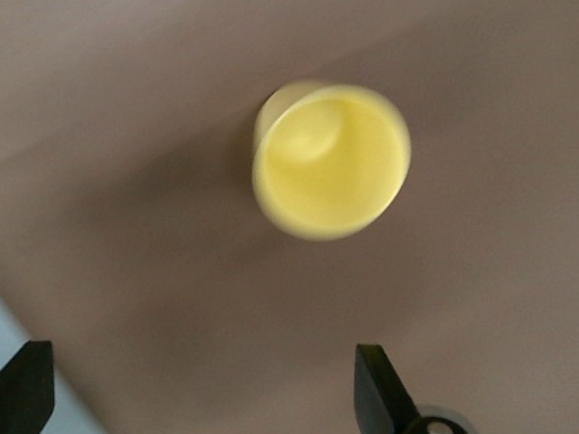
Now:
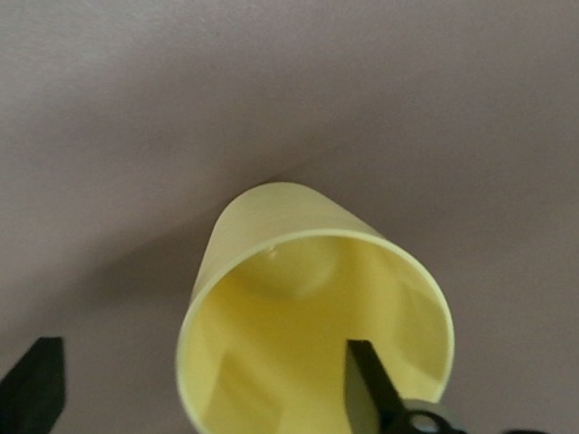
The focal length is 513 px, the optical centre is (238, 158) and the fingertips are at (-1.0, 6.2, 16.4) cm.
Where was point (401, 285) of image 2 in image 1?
[384, 141]
